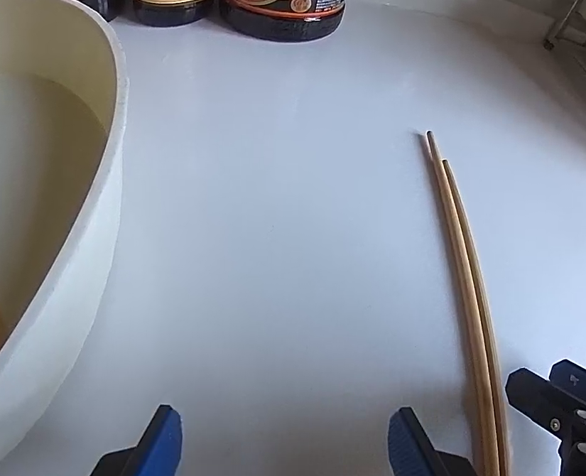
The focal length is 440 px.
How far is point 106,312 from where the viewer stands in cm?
17.9

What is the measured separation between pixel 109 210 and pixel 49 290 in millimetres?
42

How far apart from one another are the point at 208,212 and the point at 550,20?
1.552 ft

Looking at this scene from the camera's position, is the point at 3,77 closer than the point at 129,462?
No

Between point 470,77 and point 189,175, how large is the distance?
0.26m

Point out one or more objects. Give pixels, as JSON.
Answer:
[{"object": "white oval tub", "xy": [88, 283]}]

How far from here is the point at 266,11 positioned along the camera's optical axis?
0.951ft

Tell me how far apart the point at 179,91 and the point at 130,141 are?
5.3 cm

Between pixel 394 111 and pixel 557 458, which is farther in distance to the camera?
pixel 394 111

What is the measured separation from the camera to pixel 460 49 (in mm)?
367

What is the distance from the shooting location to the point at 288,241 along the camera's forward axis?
0.21 m

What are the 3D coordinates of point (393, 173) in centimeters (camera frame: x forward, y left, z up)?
(25.4, -5.9, 3.9)

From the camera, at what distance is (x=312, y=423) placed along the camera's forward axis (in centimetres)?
16.8

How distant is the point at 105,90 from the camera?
0.591 ft

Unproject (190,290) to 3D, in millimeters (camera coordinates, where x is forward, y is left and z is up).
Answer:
(192, 47, -23)

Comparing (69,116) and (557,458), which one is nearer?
(557,458)

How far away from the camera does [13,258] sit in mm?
161

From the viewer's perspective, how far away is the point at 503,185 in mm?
270
